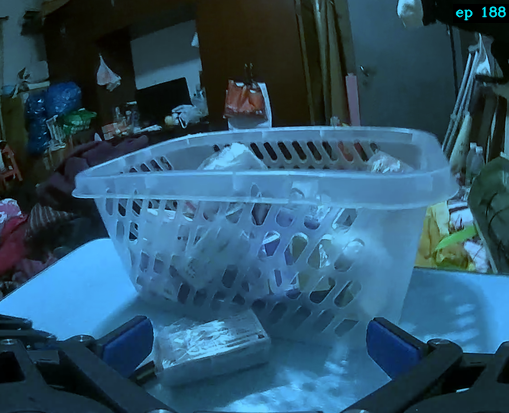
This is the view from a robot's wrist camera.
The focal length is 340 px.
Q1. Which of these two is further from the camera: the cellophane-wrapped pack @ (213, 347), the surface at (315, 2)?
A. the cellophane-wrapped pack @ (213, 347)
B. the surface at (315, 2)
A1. B. the surface at (315, 2)

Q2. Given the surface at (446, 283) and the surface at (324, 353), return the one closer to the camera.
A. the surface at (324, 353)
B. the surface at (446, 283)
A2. A. the surface at (324, 353)

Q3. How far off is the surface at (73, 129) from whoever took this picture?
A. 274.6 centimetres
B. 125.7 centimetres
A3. A. 274.6 centimetres

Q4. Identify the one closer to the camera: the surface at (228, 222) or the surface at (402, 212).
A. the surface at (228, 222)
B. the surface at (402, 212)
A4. B. the surface at (402, 212)

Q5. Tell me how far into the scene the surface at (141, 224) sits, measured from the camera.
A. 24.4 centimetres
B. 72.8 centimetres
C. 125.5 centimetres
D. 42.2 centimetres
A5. A. 24.4 centimetres

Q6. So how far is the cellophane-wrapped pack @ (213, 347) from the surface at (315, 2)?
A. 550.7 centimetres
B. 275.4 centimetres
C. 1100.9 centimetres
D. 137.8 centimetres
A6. B. 275.4 centimetres

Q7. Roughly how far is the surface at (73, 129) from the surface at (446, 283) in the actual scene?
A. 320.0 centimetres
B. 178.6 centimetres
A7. A. 320.0 centimetres

